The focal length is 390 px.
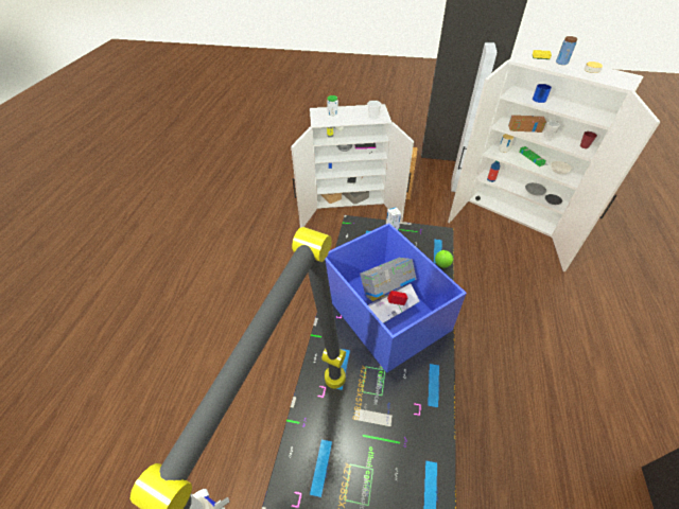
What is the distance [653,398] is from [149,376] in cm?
260.7

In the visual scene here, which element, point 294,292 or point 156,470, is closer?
point 156,470

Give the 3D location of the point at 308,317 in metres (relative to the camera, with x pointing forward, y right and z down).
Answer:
(2.319, -0.187, 0.377)

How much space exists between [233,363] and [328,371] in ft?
2.33

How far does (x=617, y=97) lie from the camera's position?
7.333ft

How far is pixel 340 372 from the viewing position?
1.22 meters

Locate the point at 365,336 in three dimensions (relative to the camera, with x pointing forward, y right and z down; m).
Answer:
(1.325, 0.089, 0.281)

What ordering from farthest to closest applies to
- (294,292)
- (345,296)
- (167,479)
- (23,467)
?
1. (23,467)
2. (345,296)
3. (294,292)
4. (167,479)

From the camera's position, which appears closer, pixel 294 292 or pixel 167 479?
pixel 167 479

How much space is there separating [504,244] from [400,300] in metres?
1.67

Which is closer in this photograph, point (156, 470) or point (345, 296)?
point (156, 470)

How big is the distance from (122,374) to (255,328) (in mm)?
1860

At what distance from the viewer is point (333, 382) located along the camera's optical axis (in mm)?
1236

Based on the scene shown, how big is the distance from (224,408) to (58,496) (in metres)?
1.75

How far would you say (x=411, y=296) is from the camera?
1410 mm

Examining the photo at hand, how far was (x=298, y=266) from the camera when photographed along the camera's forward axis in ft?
2.25

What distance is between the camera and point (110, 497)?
1691mm

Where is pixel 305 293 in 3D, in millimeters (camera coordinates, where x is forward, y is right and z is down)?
(2445, -217, 244)

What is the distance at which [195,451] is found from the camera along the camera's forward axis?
1.767 feet

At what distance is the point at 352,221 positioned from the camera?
181.1cm

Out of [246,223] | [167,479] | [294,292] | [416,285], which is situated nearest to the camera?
[167,479]

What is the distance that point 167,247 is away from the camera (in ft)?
8.97

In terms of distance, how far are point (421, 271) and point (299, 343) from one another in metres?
1.05
